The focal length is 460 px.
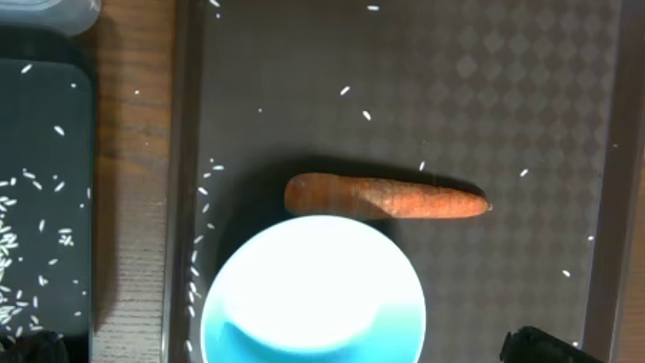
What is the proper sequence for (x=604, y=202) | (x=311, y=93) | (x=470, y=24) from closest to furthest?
(x=311, y=93) < (x=470, y=24) < (x=604, y=202)

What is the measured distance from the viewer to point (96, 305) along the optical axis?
25.5cm

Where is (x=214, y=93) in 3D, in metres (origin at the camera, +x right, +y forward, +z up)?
(-0.062, 0.262, 0.051)

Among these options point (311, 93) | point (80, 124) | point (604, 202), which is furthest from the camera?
point (604, 202)

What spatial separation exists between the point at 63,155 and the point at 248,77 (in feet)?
0.368

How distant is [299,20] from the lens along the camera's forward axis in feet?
0.891

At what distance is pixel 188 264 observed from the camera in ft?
0.867

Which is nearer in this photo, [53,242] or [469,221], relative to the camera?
[53,242]

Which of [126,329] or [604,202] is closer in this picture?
[126,329]

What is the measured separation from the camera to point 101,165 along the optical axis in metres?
0.251

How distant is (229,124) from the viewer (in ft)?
0.870

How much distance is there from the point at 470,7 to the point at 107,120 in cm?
22.9

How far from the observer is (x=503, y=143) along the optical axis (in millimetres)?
310

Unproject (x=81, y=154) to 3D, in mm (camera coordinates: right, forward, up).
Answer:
(-134, 246, 15)

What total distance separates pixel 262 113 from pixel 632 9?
0.258 meters

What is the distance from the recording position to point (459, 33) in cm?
29.7

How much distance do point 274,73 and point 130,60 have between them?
0.266 feet

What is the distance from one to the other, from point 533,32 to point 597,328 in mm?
205

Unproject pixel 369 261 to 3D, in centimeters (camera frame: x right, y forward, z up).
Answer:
(2.8, 28.5, -4.9)

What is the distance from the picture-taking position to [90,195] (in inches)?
9.76

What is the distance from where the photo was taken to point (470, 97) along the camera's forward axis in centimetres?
30.2

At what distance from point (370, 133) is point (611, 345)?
0.731ft
